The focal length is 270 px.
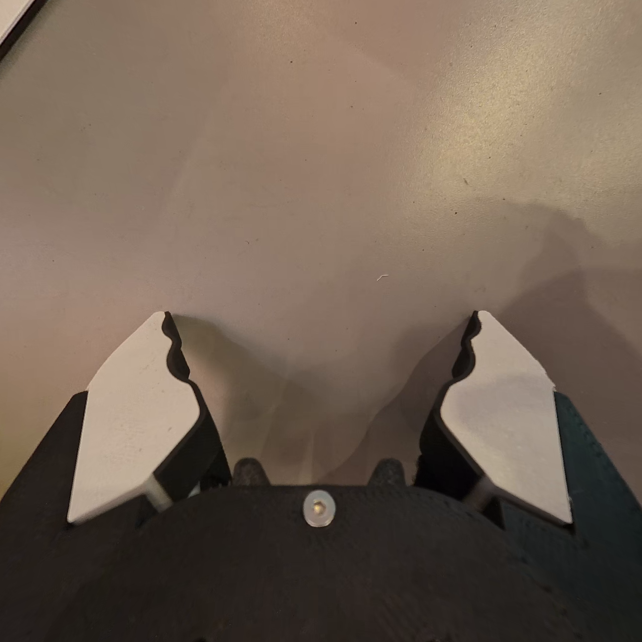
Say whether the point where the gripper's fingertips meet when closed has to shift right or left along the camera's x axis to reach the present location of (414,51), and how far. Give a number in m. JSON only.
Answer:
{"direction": "right", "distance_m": 0.050}

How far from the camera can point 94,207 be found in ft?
0.45

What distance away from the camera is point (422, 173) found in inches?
5.46

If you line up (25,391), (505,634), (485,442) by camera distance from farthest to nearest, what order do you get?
(25,391) > (485,442) > (505,634)

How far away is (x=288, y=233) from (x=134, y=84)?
0.379 feet

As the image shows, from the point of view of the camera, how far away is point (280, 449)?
0.13 meters

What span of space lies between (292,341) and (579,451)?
10.4 cm

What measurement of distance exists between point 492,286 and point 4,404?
0.24m

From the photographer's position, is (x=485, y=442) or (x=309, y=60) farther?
(x=309, y=60)

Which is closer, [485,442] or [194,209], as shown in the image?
[485,442]

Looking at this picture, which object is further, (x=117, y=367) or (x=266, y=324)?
(x=266, y=324)

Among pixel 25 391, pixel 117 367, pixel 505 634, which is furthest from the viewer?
pixel 25 391

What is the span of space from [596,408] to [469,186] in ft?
0.41

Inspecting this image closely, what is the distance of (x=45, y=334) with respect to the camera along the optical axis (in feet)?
0.44

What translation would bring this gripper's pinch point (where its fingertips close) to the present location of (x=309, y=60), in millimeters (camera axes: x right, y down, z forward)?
(-7, -128, 1)

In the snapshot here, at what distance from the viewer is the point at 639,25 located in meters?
0.14

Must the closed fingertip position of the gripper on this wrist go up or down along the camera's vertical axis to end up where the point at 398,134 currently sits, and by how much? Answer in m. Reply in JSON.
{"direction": "up", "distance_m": 0.087}

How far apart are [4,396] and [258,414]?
123mm

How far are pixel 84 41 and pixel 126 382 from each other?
19.2 cm

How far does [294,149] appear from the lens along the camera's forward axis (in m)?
0.14

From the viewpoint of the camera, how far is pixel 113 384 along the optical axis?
0.260 ft

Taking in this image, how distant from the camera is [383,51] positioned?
0.14 m

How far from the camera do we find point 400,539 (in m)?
0.04

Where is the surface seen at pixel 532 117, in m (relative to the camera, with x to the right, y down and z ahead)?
(0.110, -0.106, 0.140)

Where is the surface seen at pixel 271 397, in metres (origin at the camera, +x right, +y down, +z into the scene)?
(-0.024, 0.037, 0.131)

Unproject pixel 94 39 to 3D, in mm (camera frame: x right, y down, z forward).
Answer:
(-121, -151, 144)

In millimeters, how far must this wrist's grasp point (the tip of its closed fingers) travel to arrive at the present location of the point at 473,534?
111
